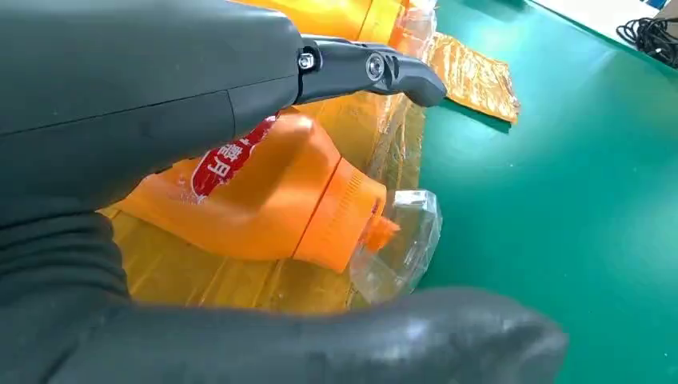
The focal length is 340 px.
Is it the case that point x=544, y=146 lies farther from the camera than point x=570, y=368? (Y/N) -> Y.
Say how far point x=570, y=368 is from point x=544, y=146. (in inches) Answer in a sentence. -> I get 6.0 inches.
